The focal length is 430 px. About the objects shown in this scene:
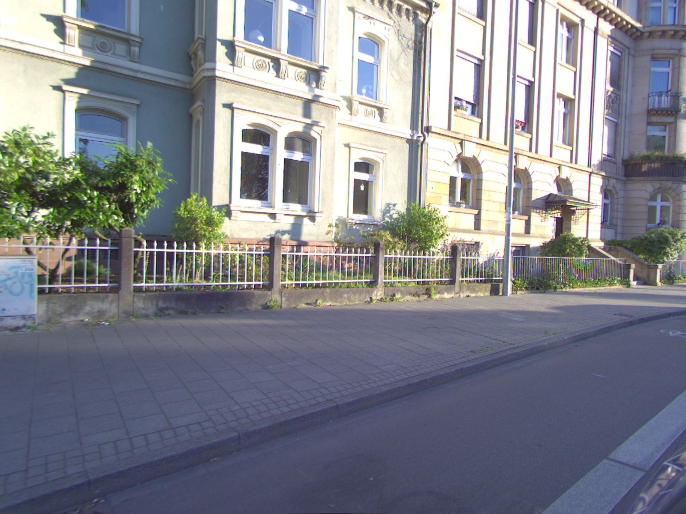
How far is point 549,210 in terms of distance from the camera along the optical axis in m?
20.0

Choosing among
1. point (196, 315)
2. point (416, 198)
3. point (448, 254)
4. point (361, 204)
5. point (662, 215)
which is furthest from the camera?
point (662, 215)

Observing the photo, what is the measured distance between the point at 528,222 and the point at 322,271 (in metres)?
13.1

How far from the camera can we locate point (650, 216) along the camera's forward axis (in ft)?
96.1

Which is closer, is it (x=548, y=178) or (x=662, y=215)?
(x=548, y=178)

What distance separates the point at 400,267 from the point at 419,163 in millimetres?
5601

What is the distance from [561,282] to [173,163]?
40.5ft

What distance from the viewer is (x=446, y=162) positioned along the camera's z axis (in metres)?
16.1

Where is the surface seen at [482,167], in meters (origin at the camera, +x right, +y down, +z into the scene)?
(5.67, -3.52, 17.33)

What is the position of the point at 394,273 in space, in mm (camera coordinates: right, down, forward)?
(1268, 392, 10601)

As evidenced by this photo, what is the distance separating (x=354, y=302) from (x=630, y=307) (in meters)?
7.10

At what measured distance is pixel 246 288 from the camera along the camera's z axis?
26.0 feet

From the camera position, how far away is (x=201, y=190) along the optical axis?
9959 millimetres

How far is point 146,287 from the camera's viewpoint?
7.41m

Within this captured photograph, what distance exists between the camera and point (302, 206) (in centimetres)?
1143

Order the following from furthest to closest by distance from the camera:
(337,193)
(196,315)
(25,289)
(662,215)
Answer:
(662,215)
(337,193)
(196,315)
(25,289)

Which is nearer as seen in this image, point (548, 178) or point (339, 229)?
point (339, 229)

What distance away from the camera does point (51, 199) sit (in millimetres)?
6682

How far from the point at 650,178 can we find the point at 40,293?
93.1ft

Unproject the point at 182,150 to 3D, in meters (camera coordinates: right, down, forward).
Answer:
(-4.08, -2.59, 10.67)

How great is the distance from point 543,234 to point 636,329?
12251 mm

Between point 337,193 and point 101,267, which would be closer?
point 101,267

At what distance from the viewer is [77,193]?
6.22m
